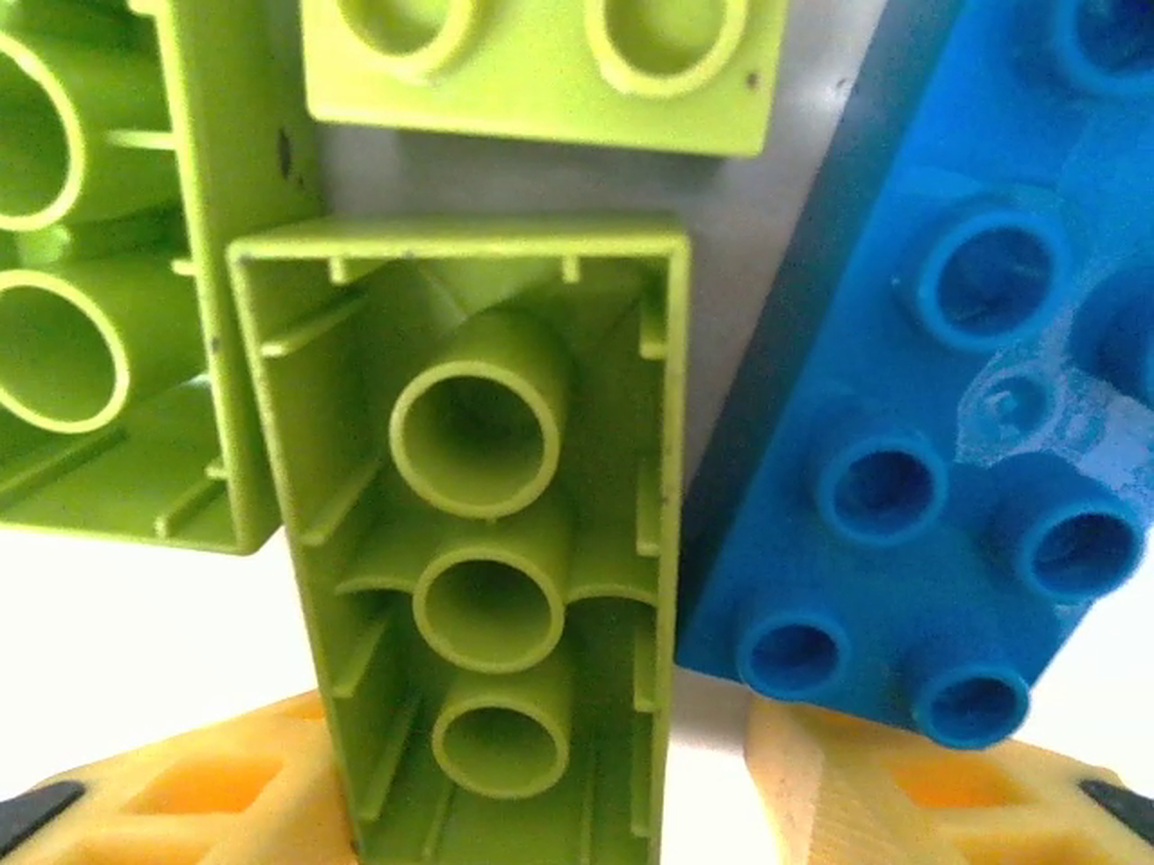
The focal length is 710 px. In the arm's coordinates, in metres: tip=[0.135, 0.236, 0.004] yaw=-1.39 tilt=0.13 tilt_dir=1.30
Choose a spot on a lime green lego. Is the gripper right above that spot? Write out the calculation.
Lime green lego: pixel (482, 611)
Where the gripper would land: (582, 708)
Offset right in the image: about -0.008 m
Offset up in the image: about 0.028 m
Image right, in the arm's axes = (cos(yaw), sin(yaw)) = (cos(-1.39), sin(-1.39)) = (0.180, -0.984)
Image up, in the arm's axes = (-sin(yaw), cos(yaw)) = (0.984, 0.180)
Move = offset right * image right + offset up * image up = -0.008 * (0.180, -0.984) + 0.028 * (0.984, 0.180) = (0.026, 0.013) m
New position = tip + move = (0.135, 0.236) + (0.026, 0.013) = (0.161, 0.249) m
Length of the move = sqrt(0.026^2 + 0.013^2) = 0.029 m
Lined up (within 0.02 m)? 0.029 >= 0.02, so no
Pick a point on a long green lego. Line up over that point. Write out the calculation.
Long green lego: pixel (622, 72)
Where the gripper would land: (582, 708)
Offset right in the image: about 0.005 m
Offset up in the image: about 0.072 m
Image right, in the arm's axes = (cos(yaw), sin(yaw)) = (cos(-1.39), sin(-1.39)) = (0.180, -0.984)
Image up, in the arm's axes = (-sin(yaw), cos(yaw)) = (0.984, 0.180)
Move = offset right * image right + offset up * image up = 0.005 * (0.180, -0.984) + 0.072 * (0.984, 0.180) = (0.072, 0.008) m
New position = tip + move = (0.135, 0.236) + (0.072, 0.008) = (0.207, 0.244) m
Length of the move = sqrt(0.072^2 + 0.008^2) = 0.072 m
Lined up already (within 0.02 m)? 0.072 >= 0.02, so no
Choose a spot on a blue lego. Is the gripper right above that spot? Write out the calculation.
Blue lego: pixel (924, 491)
Where the gripper would land: (582, 708)
Offset right in the image: about 0.028 m
Offset up in the image: about 0.045 m
Image right, in the arm's axes = (cos(yaw), sin(yaw)) = (cos(-1.39), sin(-1.39)) = (0.180, -0.984)
Image up, in the arm's axes = (-sin(yaw), cos(yaw)) = (0.984, 0.180)
Move = offset right * image right + offset up * image up = 0.028 * (0.180, -0.984) + 0.045 * (0.984, 0.180) = (0.049, -0.019) m
New position = tip + move = (0.135, 0.236) + (0.049, -0.019) = (0.184, 0.217) m
Length of the move = sqrt(0.049^2 + (-0.019)^2) = 0.053 m
Lined up (within 0.02 m)? 0.053 >= 0.02, so no
